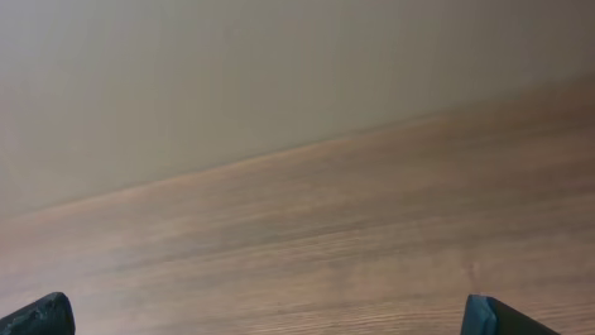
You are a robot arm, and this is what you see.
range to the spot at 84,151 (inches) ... 26.2
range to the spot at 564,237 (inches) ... 13.2
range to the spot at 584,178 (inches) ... 15.3
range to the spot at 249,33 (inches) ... 22.2
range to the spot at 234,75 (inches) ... 23.3
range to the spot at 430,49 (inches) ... 22.2
